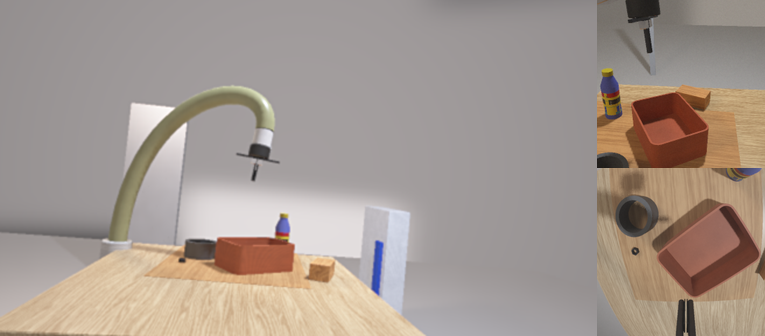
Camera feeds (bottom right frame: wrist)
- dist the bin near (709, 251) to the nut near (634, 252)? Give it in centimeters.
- 20.8 centimeters
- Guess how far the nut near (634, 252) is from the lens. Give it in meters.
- 0.377 meters
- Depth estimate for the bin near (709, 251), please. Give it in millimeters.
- 346 millimeters
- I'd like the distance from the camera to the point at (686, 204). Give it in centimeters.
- 31.6 centimeters
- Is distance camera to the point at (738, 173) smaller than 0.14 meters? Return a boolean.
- false
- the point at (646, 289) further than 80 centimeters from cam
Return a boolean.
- false
